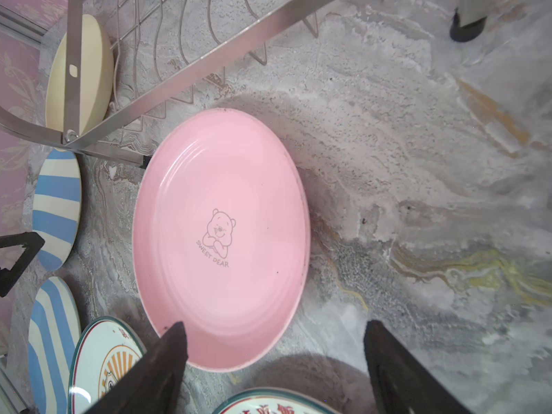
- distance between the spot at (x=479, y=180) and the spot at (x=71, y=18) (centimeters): 36
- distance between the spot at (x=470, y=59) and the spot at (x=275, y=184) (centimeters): 14
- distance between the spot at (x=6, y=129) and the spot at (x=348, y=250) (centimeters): 29
